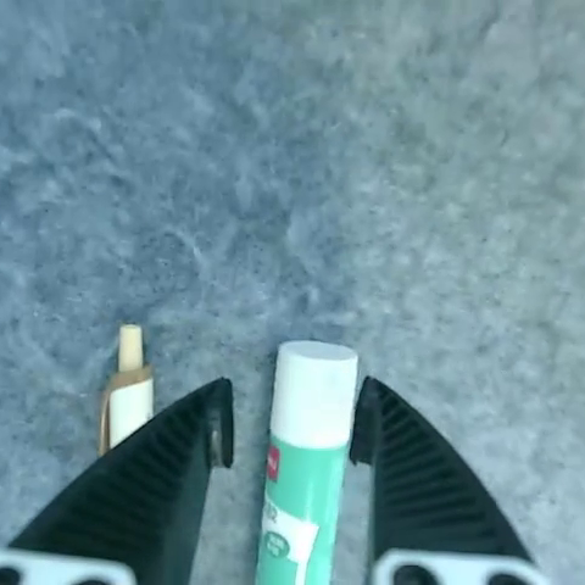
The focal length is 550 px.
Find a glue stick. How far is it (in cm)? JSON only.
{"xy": [307, 451], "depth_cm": 13.5}
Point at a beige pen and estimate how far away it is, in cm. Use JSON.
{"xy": [128, 404], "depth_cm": 14.0}
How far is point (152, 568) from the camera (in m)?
0.078
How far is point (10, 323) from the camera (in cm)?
14.4
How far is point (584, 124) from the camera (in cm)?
14.7
